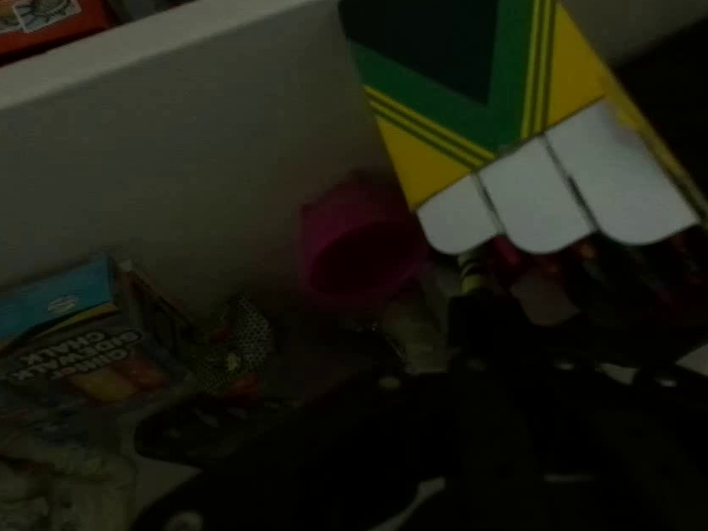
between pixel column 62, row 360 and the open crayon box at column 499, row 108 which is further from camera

pixel column 62, row 360

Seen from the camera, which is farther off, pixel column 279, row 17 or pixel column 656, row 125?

pixel column 656, row 125

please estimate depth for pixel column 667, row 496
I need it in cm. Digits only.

8.2

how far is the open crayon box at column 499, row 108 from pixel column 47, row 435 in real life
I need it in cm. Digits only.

27.1

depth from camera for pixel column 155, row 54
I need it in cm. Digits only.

19.3

